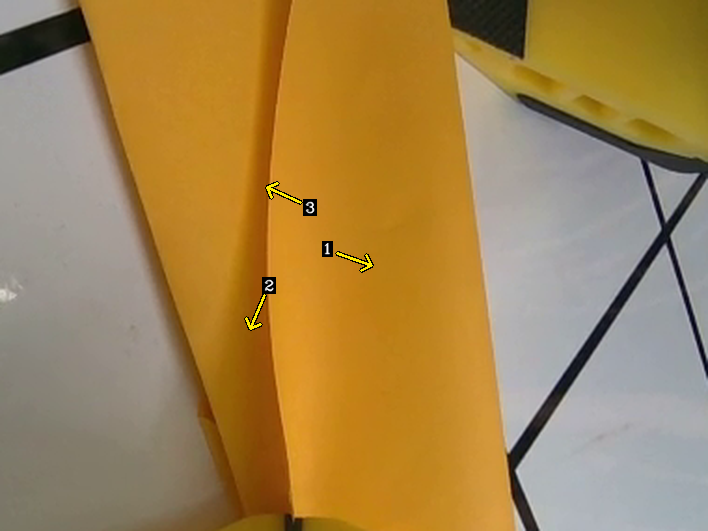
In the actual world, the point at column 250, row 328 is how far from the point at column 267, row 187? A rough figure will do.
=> 2 cm
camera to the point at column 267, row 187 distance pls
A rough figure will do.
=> Roughly 10 cm.
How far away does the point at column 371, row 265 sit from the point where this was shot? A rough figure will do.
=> Estimated at 11 cm.
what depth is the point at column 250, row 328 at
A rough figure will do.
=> The depth is 10 cm.
